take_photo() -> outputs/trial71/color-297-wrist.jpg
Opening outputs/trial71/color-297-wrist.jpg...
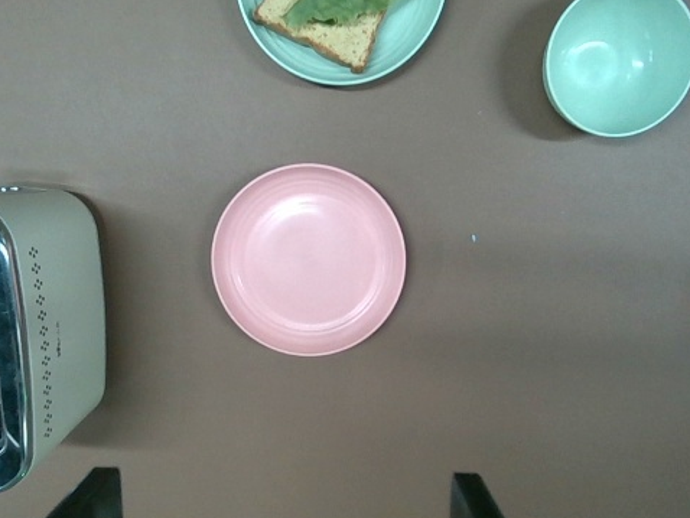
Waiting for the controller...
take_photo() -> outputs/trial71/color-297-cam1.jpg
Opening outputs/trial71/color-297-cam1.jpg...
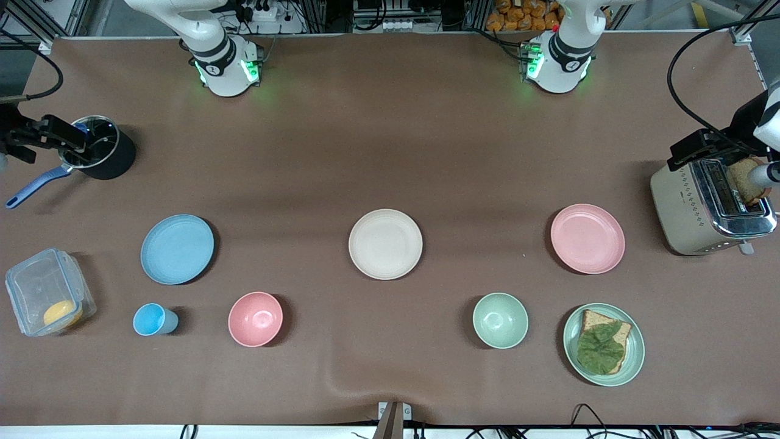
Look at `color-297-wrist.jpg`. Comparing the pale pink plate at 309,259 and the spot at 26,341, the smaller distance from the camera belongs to the spot at 26,341.
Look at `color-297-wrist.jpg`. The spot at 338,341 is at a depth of 23.5 inches.
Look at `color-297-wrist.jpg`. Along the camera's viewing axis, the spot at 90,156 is 22.7 inches out.
